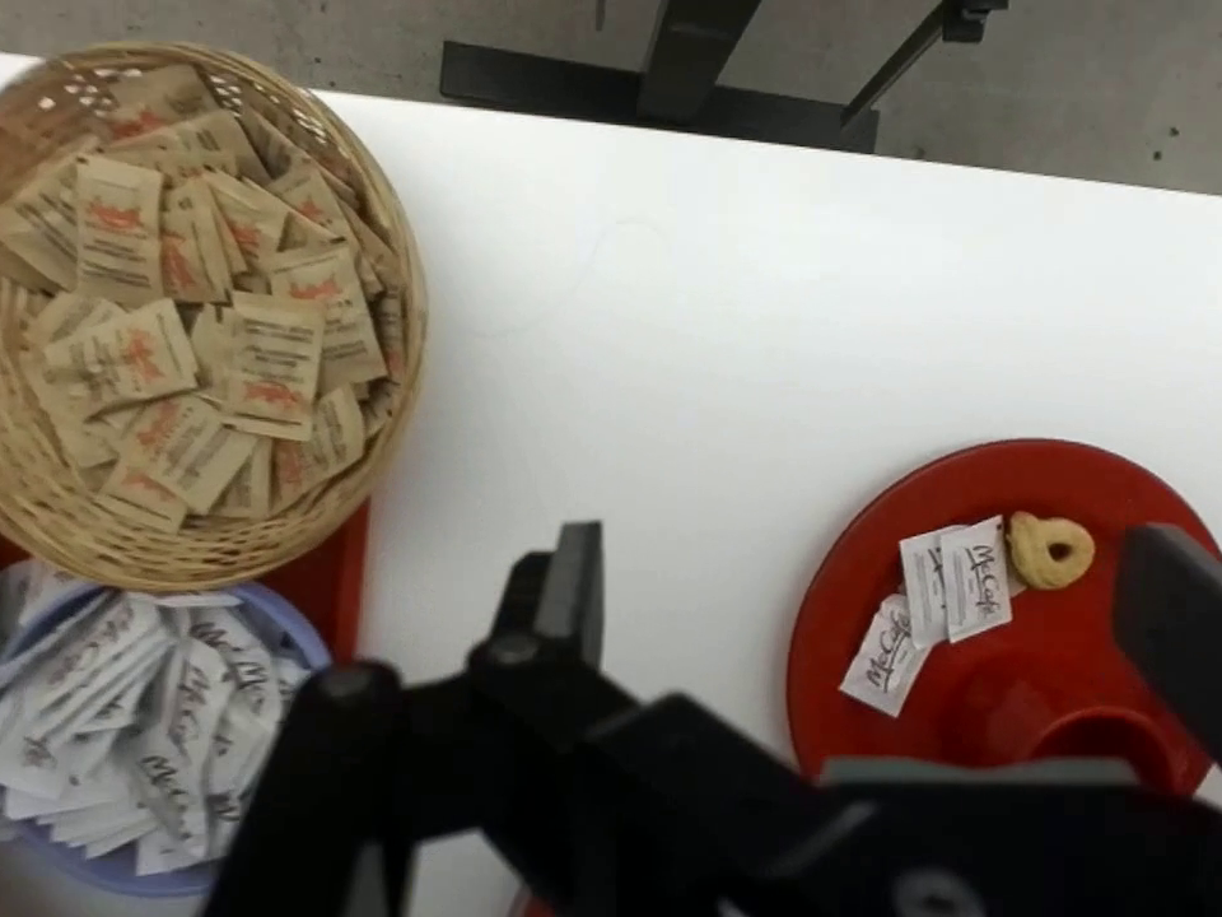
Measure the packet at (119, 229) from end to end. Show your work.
Actual size: about 6.1 cm
Edges: (118, 301), (120, 163)
Apparent size = sqrt((120 - 118)^2 + (301 - 163)^2) = 138 px
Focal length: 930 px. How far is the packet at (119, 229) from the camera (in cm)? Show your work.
Distance from the camera = focal length * actual size / apparent size = 930 * 6.1 / 138 = 41.1 cm
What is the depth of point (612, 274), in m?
0.499
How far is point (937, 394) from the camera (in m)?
0.522
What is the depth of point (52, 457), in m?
0.422
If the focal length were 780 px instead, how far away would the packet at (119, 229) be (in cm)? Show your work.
Distance from the camera = focal length * actual size / apparent size = 780 * 6.1 / 138 = 34.5 cm
